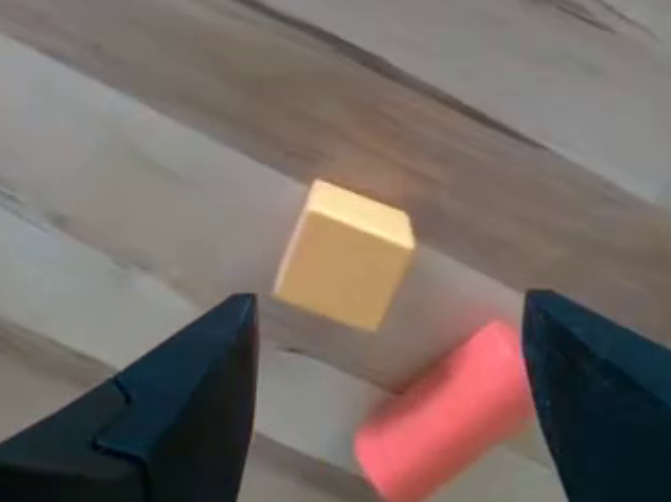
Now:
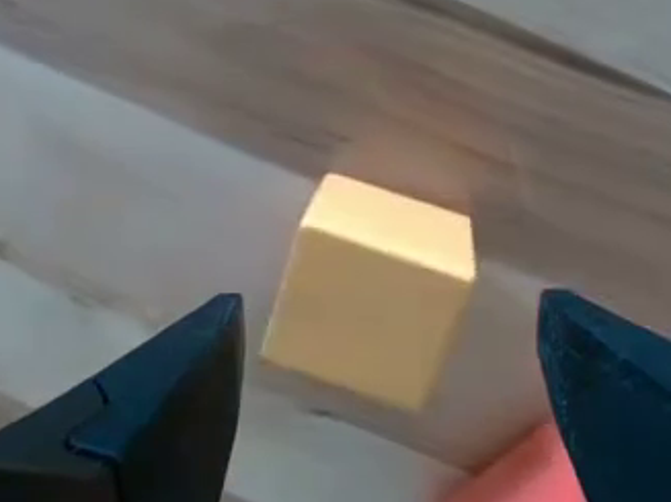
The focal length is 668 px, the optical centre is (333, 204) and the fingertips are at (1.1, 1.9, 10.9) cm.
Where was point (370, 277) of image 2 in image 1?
[351, 244]
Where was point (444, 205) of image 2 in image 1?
[389, 204]
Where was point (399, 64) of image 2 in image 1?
[367, 111]
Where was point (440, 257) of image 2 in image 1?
[393, 233]
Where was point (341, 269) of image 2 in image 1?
[333, 239]
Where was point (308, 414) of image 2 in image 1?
[282, 351]
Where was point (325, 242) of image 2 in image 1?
[324, 221]
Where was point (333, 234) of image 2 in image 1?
[330, 216]
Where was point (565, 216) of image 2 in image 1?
[468, 214]
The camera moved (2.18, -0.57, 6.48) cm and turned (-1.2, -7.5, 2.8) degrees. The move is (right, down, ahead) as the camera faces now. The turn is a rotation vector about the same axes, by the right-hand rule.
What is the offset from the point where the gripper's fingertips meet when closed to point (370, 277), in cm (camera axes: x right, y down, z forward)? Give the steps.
In image 1: (351, 244)
Lens distortion: small
Without the rotation = (351, 244) rotated by (1.2, 7.5, -2.8) degrees = (441, 227)
Parallax in x = 441 - 370 = 71 px
Pixels from centre = 441 - 333 = 108 px
Depth = (focal length * move right - pixels from centre * move ahead) / parallax = (668 * 2.18 - 108 * 6.48) / 71 = (1456.24 - 699.84) / 71 = 756.4 / 71 = 10.7 cm
Right of the camera = (x - centre x) * depth / focal length = (370 - 333) * 10.7 / 668 = 0.6 cm
Down from the camera = (y - centre y) * depth / focal length = (277 - 204) * 10.7 / 668 = 1.2 cm
Offset = (right, down, depth) - fingertips = (0.6, 1.2, 10.7) - (1.1, 1.9, 10.9) = (-0.5, -0.7, -0.2) cm
Would closing now pinch that exact spot? yes
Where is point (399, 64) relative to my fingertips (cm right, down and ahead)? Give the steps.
In image 1: (367, 111)
Lens distortion: small
Without the rotation = (367, 111) rotated by (1.2, 7.5, -2.8) degrees = (451, 91)
Parallax in x = 451 - 399 = 52 px
Pixels from centre = 451 - 333 = 118 px
Depth = (focal length * move right - pixels from centre * move ahead) / parallax = (668 * 2.18 - 118 * 6.48) / 52 = (1456.24 - 764.64) / 52 = 691.6 / 52 = 13.3 cm
Right of the camera = (x - centre x) * depth / focal length = (399 - 333) * 13.3 / 668 = 1.3 cm
Down from the camera = (y - centre y) * depth / focal length = (64 - 204) * 13.3 / 668 = -2.8 cm
Offset = (right, down, depth) - fingertips = (1.3, -2.8, 13.3) - (1.1, 1.9, 10.9) = (0.2, -4.7, 2.4) cm
Would closing now pinch that exact spot? no
